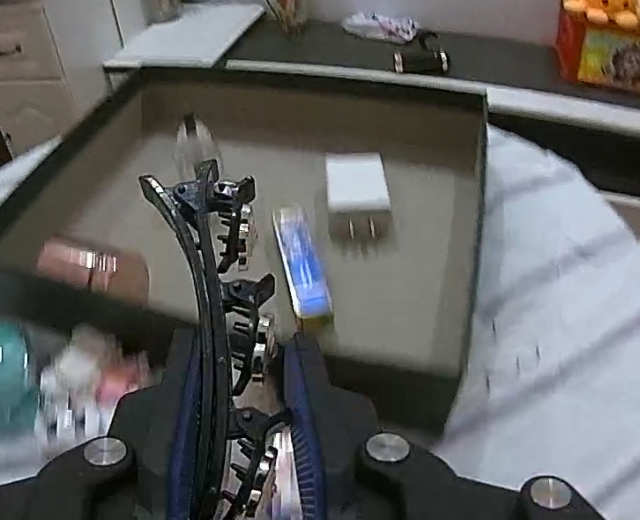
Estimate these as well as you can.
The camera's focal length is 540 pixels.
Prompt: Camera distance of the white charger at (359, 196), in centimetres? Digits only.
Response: 33.3

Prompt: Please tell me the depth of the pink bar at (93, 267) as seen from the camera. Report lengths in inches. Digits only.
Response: 10.6

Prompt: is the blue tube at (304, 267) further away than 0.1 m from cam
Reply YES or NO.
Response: YES

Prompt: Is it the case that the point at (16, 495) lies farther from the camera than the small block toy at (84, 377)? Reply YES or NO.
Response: NO

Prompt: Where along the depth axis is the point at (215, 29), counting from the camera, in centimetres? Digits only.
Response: 129.4

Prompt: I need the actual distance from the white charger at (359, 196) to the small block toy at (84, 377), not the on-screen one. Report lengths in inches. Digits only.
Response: 7.5

